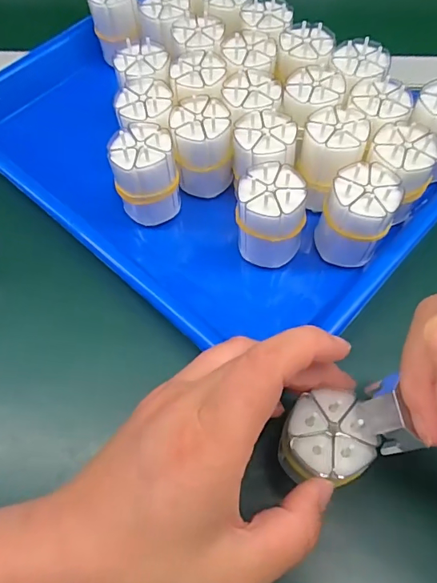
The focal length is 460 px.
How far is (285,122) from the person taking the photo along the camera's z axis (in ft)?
0.92

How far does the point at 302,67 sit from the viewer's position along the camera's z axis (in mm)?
304

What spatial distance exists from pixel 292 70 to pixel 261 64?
22 millimetres

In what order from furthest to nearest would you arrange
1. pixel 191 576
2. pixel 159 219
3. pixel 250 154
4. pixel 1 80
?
pixel 1 80 > pixel 159 219 > pixel 250 154 > pixel 191 576

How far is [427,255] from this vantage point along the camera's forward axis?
0.73 meters

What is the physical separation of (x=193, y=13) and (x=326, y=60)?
108 millimetres

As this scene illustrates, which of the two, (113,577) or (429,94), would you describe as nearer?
(113,577)

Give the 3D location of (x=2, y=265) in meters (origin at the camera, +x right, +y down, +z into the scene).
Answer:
(-0.147, -0.018, 0.312)

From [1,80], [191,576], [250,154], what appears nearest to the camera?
[191,576]

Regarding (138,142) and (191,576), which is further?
(138,142)

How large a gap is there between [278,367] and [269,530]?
2.43 inches

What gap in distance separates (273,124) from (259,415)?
0.610 feet

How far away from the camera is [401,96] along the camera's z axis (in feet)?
0.94

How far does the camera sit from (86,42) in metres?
0.39

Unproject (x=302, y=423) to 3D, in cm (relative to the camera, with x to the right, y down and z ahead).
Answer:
(3.8, 5.9, 20.7)

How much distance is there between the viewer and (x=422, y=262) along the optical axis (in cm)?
74.1

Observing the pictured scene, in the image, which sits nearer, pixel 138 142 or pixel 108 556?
pixel 108 556

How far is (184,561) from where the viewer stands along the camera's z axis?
0.16 m

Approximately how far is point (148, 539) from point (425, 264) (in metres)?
0.70

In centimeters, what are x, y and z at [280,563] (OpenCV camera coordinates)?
(2.3, 10.0, 16.9)

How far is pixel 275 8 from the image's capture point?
335 mm

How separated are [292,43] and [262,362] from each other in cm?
24.8

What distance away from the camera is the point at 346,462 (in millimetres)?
197
